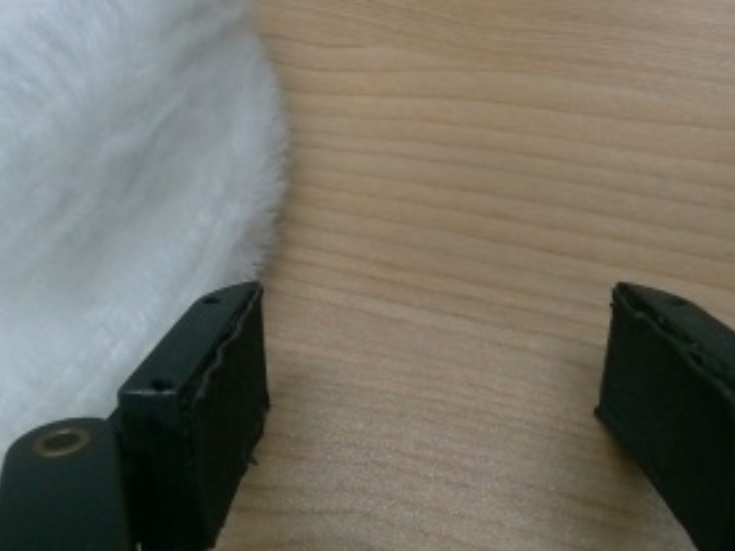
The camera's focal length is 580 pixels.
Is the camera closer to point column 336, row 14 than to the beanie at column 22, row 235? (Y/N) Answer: N
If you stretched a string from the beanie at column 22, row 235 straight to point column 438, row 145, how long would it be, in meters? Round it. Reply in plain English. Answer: 0.09 m
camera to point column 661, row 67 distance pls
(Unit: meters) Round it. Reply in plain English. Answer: That's 0.15 m.
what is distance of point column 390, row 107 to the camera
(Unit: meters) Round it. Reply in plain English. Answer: That's 0.15 m.
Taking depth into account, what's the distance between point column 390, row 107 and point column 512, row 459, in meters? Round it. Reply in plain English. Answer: Roughly 0.09 m in a straight line.
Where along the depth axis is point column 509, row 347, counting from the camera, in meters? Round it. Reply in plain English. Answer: The camera is 0.12 m from point column 509, row 347.
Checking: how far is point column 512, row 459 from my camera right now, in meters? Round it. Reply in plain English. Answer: It's 0.11 m away.
